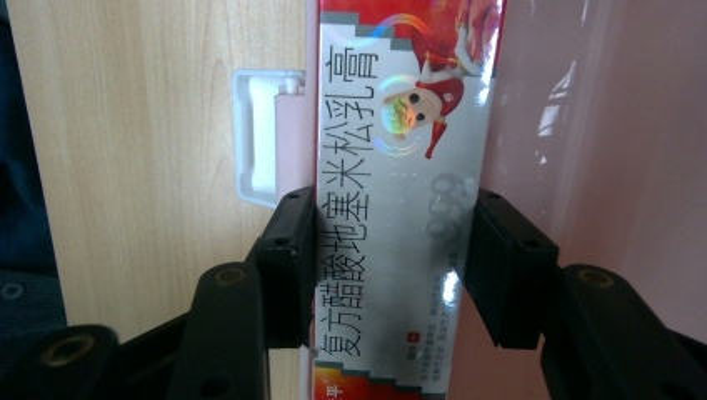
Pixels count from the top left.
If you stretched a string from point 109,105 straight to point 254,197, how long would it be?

0.107 m

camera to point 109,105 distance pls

0.228 m

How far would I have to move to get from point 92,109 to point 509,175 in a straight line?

0.270 m

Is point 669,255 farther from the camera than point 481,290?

yes

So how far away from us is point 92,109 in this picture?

0.228 m

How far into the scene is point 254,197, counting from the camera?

0.243 m

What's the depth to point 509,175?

0.233 m

